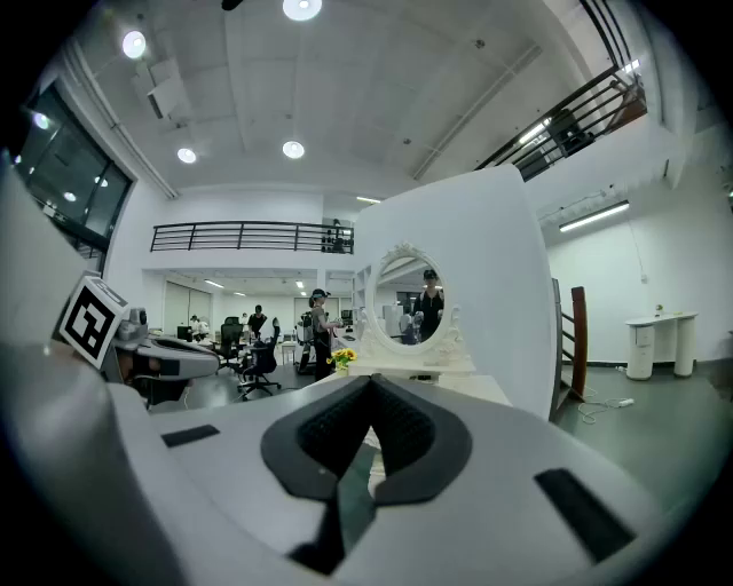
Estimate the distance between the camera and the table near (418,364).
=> About 0.94 m from the camera.
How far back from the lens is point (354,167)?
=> Somewhere near 4.56 m.
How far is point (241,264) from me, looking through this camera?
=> Roughly 3.59 m from the viewpoint.
